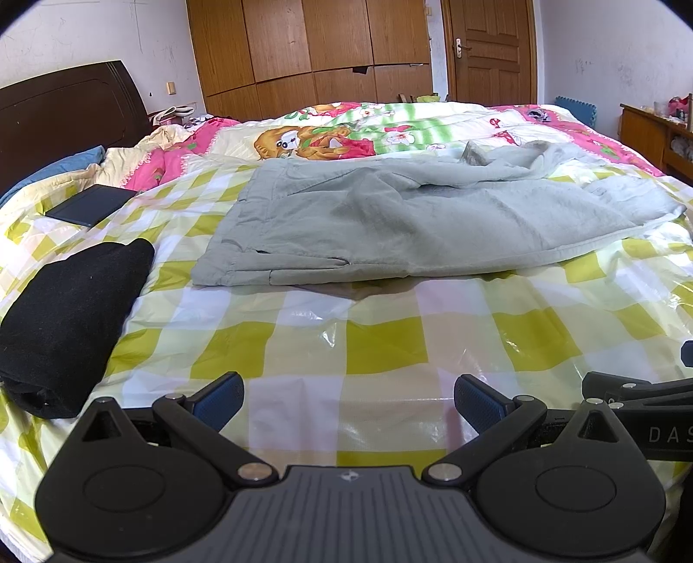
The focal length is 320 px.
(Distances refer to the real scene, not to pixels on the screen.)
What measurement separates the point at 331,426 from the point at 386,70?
232.6 cm

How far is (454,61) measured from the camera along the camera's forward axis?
2081 millimetres

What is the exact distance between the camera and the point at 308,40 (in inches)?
64.40

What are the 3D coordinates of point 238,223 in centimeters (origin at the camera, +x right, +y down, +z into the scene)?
(-13.3, -9.5, 36.5)

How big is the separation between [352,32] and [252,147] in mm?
1636

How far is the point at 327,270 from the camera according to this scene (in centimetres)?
26.4

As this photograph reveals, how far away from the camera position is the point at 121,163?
0.719m

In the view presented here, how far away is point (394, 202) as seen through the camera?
1.057 feet

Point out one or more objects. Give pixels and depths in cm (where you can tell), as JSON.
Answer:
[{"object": "cartoon quilt", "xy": [346, 134], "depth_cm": 69.3}, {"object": "folded black garment", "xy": [69, 315]}, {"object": "yellow-and-white checked plastic sheet", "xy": [381, 346], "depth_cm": 21.0}, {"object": "dark flat case", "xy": [90, 203], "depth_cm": 55.5}]

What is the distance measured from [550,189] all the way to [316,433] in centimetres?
45.2

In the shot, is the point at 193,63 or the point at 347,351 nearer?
the point at 347,351

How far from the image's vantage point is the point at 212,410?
109 mm

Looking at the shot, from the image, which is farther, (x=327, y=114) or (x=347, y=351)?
(x=327, y=114)

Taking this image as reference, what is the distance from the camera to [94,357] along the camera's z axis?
214 millimetres

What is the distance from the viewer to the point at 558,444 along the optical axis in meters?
0.061

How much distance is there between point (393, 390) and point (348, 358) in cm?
4.0

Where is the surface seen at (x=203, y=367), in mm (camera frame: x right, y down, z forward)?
(-104, 47, 211)

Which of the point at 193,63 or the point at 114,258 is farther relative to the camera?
the point at 193,63
